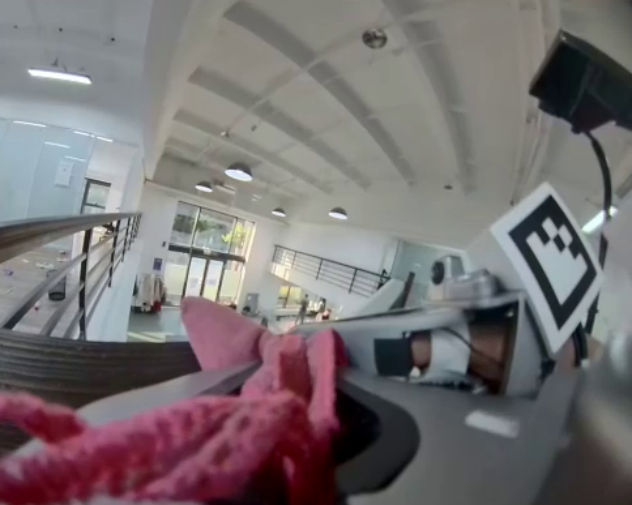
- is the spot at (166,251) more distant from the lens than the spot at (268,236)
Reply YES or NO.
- NO.
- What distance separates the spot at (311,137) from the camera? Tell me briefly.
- Close to 414cm.
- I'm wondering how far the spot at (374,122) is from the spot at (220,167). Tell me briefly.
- Somewhere around 474cm.
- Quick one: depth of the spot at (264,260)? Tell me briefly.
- The spot at (264,260) sits about 770cm away.
